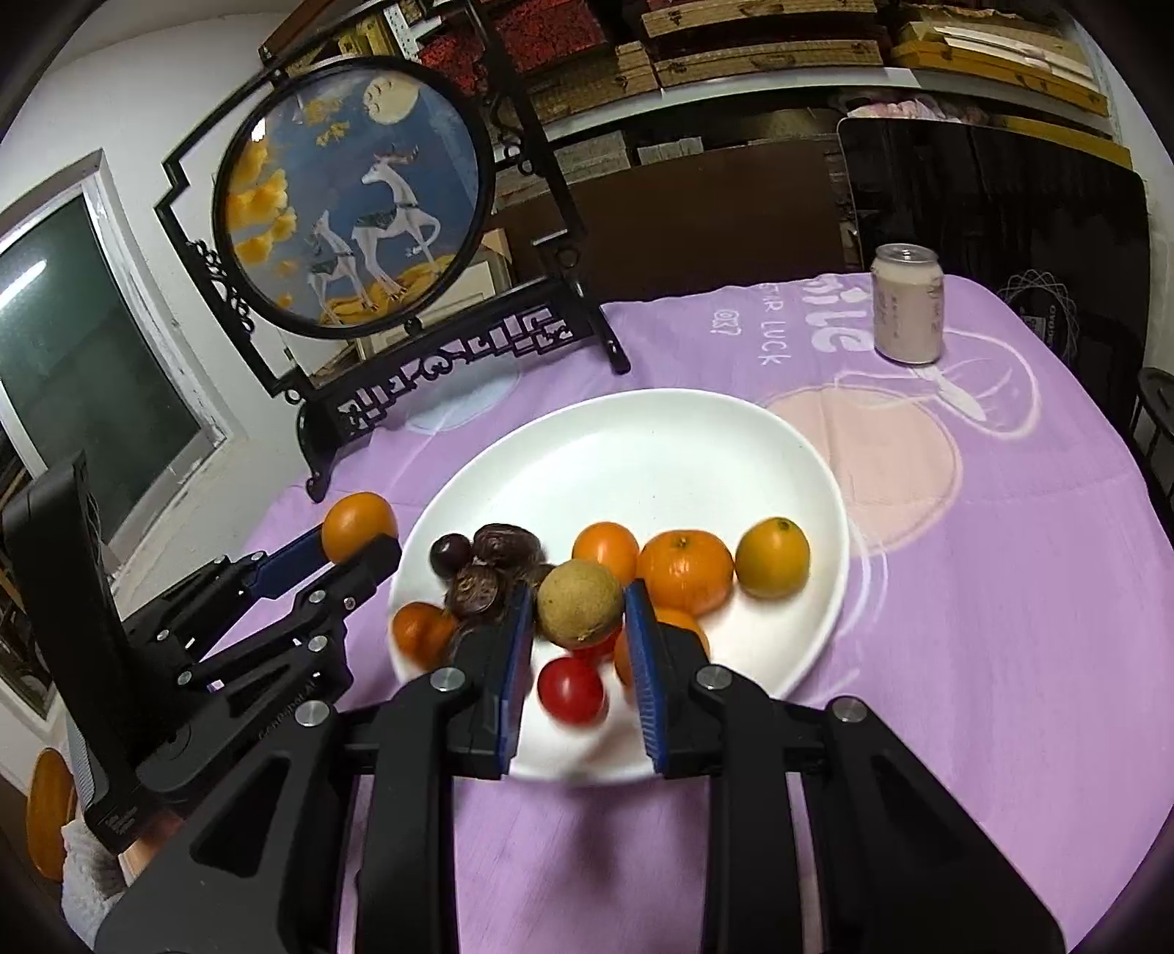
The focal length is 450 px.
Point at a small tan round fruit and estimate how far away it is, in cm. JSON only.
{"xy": [580, 597], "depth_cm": 12.1}
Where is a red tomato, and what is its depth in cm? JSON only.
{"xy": [572, 697], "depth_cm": 17.5}
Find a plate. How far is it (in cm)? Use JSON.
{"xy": [650, 461], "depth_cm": 30.2}
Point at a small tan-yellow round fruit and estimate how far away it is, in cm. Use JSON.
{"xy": [772, 561], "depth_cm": 18.3}
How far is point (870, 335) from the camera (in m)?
0.34
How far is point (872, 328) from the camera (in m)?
0.34
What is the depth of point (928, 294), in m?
0.24
